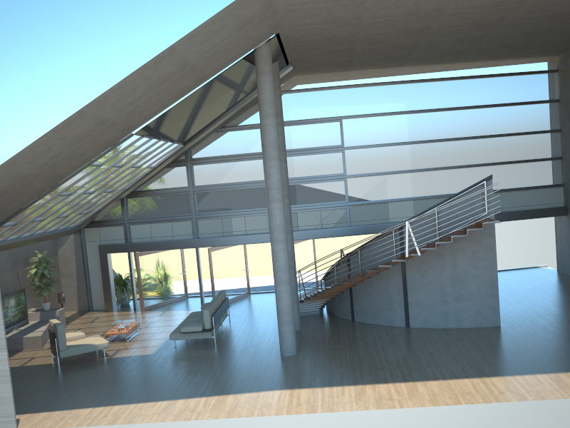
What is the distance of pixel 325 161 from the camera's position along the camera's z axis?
20170mm

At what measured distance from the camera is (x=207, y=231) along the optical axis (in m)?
20.6

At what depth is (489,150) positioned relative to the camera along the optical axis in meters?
20.6

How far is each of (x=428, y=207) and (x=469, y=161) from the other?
6.50ft

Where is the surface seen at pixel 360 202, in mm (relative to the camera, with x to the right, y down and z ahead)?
(2425, -351, 20211)

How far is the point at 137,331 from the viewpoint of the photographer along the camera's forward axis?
1766 centimetres

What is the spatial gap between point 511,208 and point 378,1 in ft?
36.3

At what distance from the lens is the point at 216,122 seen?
60.9 ft

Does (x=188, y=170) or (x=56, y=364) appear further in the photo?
(x=188, y=170)

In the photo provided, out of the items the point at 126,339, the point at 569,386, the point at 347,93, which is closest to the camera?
the point at 569,386

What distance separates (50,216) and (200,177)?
17.5ft

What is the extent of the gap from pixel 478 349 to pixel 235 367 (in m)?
5.22

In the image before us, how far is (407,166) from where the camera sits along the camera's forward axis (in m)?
20.3

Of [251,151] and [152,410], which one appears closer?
[152,410]

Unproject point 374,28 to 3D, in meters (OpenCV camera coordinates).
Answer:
(2.00, -4.14, 14.27)

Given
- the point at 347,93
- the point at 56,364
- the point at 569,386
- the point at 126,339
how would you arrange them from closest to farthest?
the point at 569,386 → the point at 56,364 → the point at 126,339 → the point at 347,93

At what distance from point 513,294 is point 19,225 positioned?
45.1 ft

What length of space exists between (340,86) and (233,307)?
7.78 meters

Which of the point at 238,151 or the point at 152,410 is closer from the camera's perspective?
the point at 152,410

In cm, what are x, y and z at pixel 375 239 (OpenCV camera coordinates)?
(229, 64, 1603)

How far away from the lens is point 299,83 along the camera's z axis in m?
21.5

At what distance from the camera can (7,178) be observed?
38.0ft

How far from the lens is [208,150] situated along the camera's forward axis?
20.4 meters
